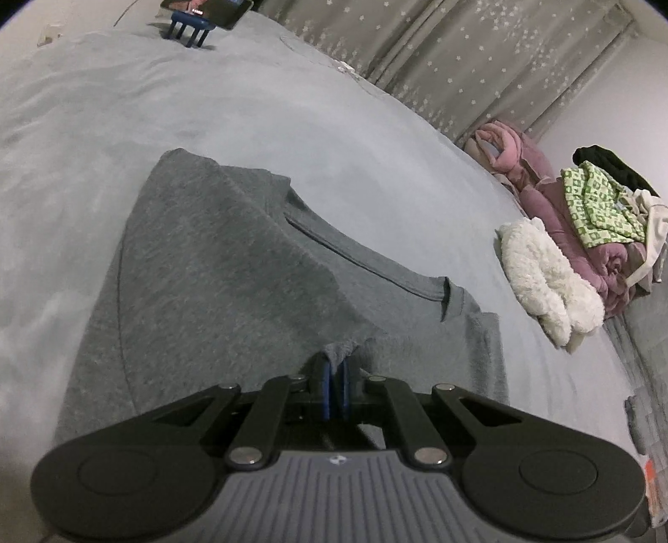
Seen from the camera, of the spot at pixel (557,381) and the spot at pixel (414,289) the further one is the spot at pixel (557,381).
The estimated depth of the spot at pixel (391,29) from the camera is 157 centimeters.
The distance between the lens and the spot at pixel (551,232) is 110 centimeters.
As for the spot at pixel (602,346) and the spot at pixel (243,531), the farther away is the spot at pixel (602,346).
The depth of the spot at pixel (262,221) is 17 centimeters.
